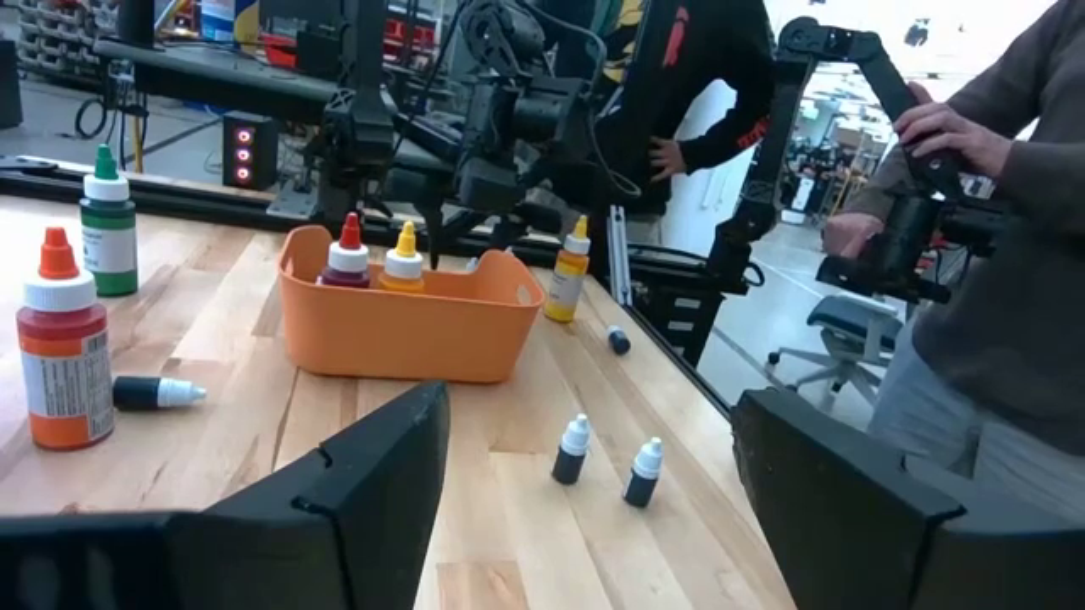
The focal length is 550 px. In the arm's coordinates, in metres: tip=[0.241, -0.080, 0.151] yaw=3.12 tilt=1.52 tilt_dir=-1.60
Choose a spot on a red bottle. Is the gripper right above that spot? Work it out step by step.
Red bottle: at (61, 316)
Spot straight below the gripper: below the image
Gap right in the image ≈ -0.245 m
Gap up in the image ≈ 0.164 m
Image right, in the arm's axes = (cos(yaw), sin(yaw)) = (cos(3.12), sin(3.12)) = (-1.000, 0.022)
Image up, in the arm's axes = (-sin(yaw), cos(yaw)) = (-0.022, -1.000)
Move = gap right × image right + gap up × image up = -0.245 × (-1.000, 0.022) + 0.164 × (-0.022, -1.000) = (0.241, -0.169) m
Goal = tip + move = (0.241, -0.080) + (0.241, -0.169) = (0.482, -0.249) m
Length of the move = √(0.241² + (-0.169)²) = 0.294 m
Lined up (within 0.02 m)? 0.294 ≥ 0.02, so no
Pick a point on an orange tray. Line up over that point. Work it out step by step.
Orange tray: at (446, 332)
Spot straight below the gripper: below the image
Gap right in the image ≈ -0.060 m
Gap up in the image ≈ 0.299 m
Image right, in the arm's axes = (cos(yaw), sin(yaw)) = (cos(3.12), sin(3.12)) = (-1.000, 0.022)
Image up, in the arm's axes = (-sin(yaw), cos(yaw)) = (-0.022, -1.000)
Move = gap right × image right + gap up × image up = -0.060 × (-1.000, 0.022) + 0.299 × (-0.022, -1.000) = (0.053, -0.300) m
Goal = tip + move = (0.241, -0.080) + (0.053, -0.300) = (0.294, -0.380) m
Length of the move = √(0.053² + (-0.300)²) = 0.305 m
Lined up before moving (within 0.02 m)? 0.305 ≥ 0.02, so no
